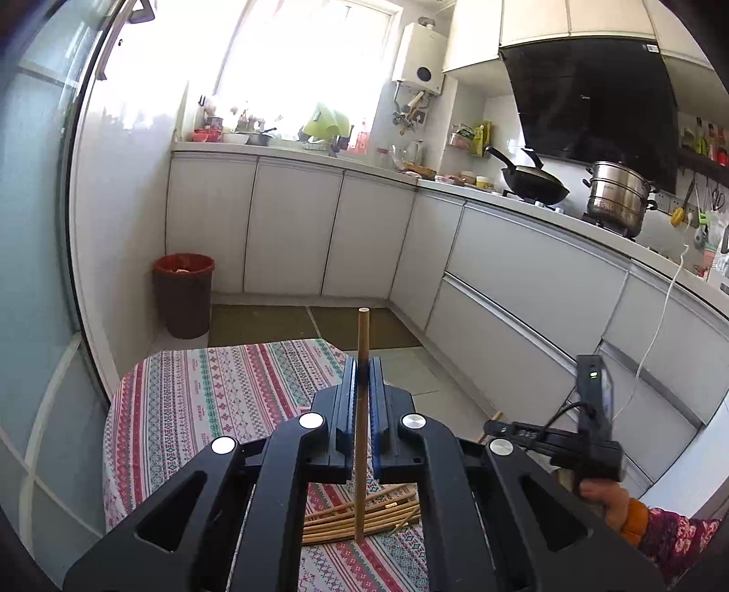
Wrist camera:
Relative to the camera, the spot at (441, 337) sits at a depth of 1.20 metres.
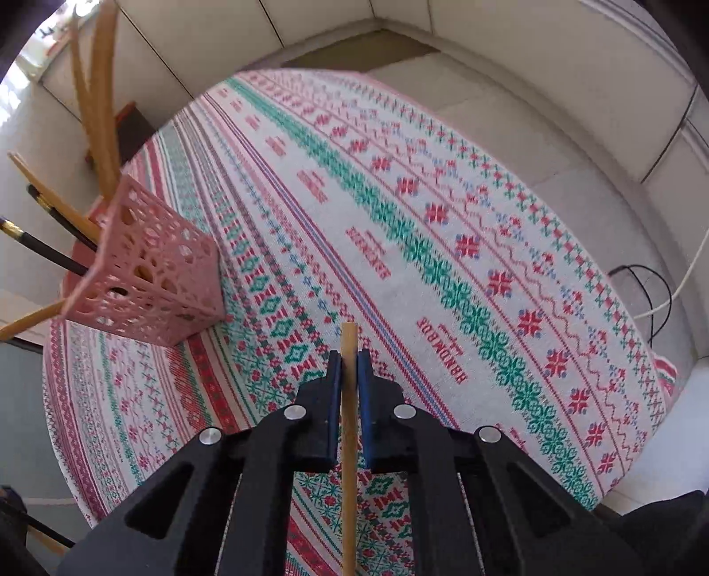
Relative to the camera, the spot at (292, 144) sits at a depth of 0.21 metres.
